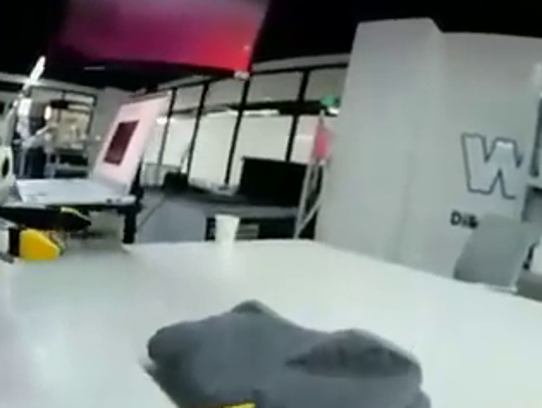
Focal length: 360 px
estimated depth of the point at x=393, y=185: 287 cm
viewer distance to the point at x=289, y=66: 450 cm
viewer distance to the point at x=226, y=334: 37 cm
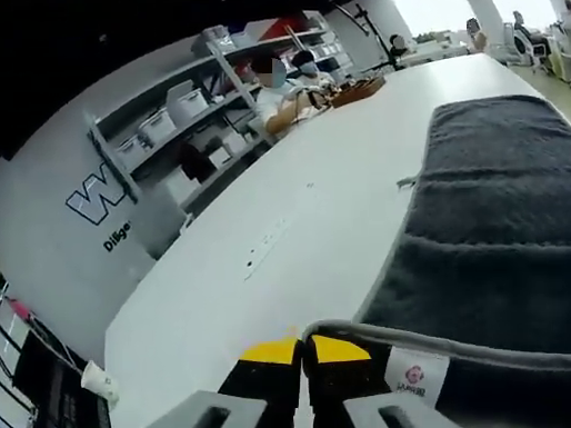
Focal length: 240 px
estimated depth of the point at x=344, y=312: 22 cm
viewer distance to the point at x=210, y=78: 280 cm
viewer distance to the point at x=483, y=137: 29 cm
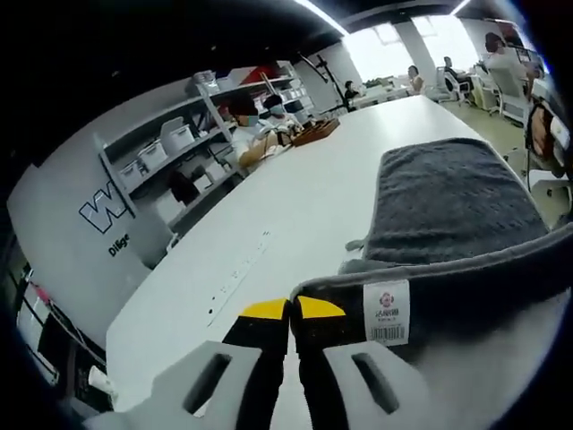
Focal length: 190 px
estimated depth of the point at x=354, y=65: 374 cm
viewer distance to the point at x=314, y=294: 13 cm
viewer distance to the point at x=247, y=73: 345 cm
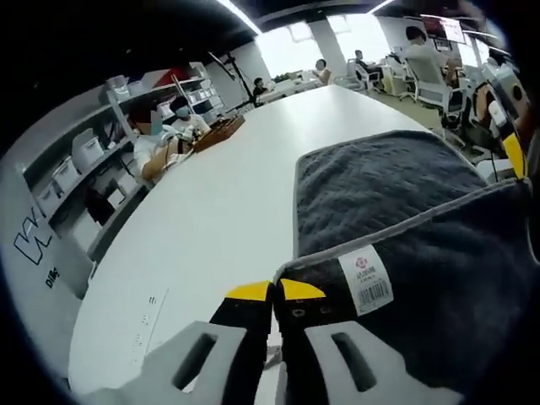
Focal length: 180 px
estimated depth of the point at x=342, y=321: 6 cm
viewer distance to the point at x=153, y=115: 107 cm
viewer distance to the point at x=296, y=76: 277 cm
